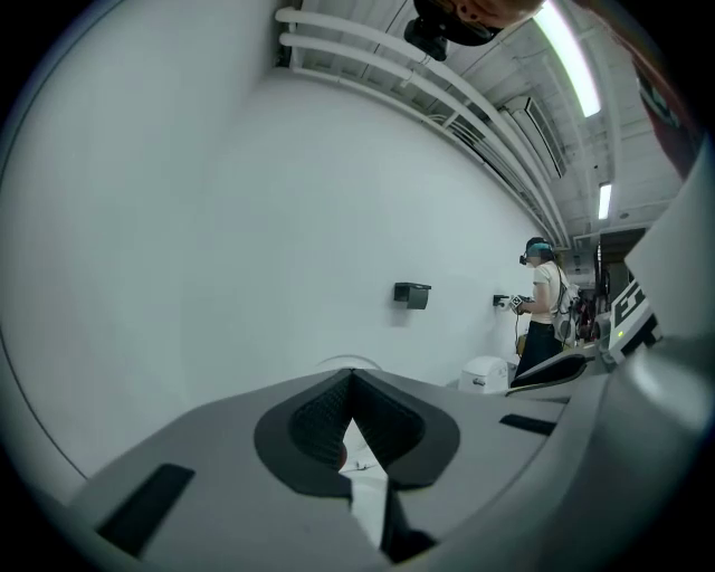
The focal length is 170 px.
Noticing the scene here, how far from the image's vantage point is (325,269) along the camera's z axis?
770mm

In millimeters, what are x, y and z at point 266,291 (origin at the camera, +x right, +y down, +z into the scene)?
(-388, 21, 675)

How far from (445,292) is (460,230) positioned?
524 mm

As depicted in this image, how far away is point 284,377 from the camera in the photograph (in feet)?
2.22

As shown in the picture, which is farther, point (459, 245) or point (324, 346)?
point (459, 245)

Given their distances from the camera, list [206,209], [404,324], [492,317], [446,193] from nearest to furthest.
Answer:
[206,209], [404,324], [446,193], [492,317]

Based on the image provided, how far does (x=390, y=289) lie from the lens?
886mm

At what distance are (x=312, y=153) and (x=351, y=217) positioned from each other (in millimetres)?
428

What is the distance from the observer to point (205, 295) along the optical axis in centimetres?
57.7

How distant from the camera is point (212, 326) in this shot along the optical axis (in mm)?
583

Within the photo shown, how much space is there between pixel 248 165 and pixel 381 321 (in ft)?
3.42

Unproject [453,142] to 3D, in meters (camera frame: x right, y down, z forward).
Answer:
(0.934, -1.397, 1.208)

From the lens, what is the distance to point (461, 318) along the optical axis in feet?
3.60

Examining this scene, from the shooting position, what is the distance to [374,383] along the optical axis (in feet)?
0.29

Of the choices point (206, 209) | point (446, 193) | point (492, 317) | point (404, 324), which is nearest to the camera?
point (206, 209)

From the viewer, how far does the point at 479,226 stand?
125.8cm

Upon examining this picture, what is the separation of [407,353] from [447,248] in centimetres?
74.7

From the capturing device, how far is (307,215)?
74.8 cm

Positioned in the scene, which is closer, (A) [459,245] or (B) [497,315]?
(A) [459,245]

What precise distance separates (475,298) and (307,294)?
1235mm

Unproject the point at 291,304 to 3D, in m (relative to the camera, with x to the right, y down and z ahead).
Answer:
(-0.287, 0.081, 0.708)

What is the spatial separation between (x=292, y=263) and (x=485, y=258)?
1.52 metres

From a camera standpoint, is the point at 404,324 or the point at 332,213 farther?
the point at 404,324
